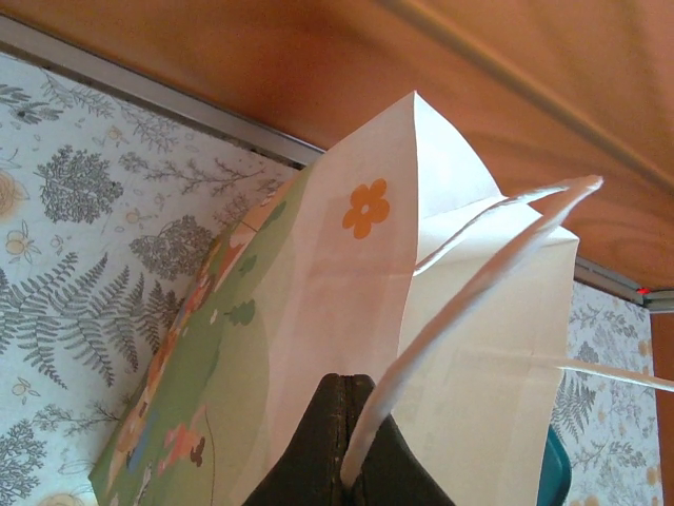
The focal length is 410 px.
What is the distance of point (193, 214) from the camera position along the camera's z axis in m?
0.363

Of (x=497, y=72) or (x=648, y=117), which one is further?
(x=648, y=117)

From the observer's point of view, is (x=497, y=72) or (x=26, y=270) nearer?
(x=26, y=270)

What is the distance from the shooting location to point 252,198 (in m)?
0.394

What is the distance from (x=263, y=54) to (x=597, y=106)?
11.45 inches

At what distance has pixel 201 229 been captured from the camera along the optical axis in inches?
14.35

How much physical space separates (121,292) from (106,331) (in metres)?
0.031

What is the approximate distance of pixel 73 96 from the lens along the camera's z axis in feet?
1.079

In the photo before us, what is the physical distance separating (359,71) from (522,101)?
146 millimetres

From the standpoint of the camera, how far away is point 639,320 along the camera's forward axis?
0.727 metres

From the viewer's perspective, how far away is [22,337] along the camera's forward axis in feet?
0.943

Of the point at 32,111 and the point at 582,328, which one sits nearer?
the point at 32,111

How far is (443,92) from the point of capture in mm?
360

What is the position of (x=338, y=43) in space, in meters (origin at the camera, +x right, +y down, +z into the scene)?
(0.001, -0.164, 0.322)

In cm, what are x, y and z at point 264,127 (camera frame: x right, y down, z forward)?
(-7.5, -12.8, 42.2)

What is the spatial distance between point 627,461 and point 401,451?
783 mm

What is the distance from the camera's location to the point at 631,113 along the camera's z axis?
0.356 meters

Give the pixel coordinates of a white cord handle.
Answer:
(506, 253)
